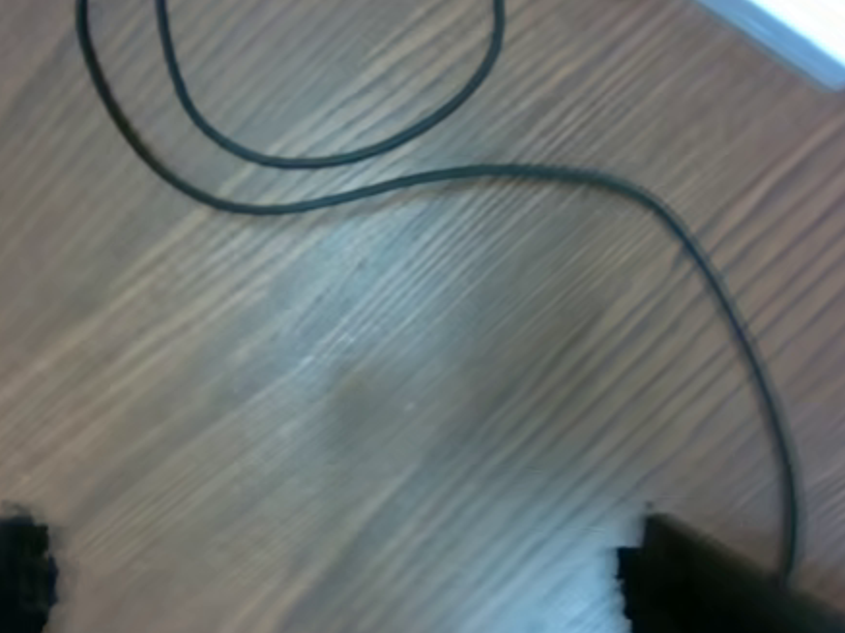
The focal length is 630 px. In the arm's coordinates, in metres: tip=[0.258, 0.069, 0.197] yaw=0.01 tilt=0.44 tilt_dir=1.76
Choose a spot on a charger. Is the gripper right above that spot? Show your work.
Charger: at (836, 18)
Going straight down, the gripper lands at: (388, 391)
Gap right in the picture ≈ 0.185 m
Gap up in the picture ≈ 0.161 m
Picture right, in the arm's axes = (cos(yaw), sin(yaw)) = (cos(0.01), sin(0.01)) = (1.000, 0.010)
Picture up, in the arm's axes = (-sin(yaw), cos(yaw)) = (-0.010, 1.000)
Move = gap right × picture right + gap up × picture up = 0.185 × (1.000, 0.010) + 0.161 × (-0.010, 1.000) = (0.183, 0.163) m
Goal = tip + move = (0.258, 0.069) + (0.183, 0.163) = (0.441, 0.232) m
Length of the move = √(0.183² + 0.163²) = 0.245 m
Lined up (within 0.02 m)? 0.245 ≥ 0.02, so no
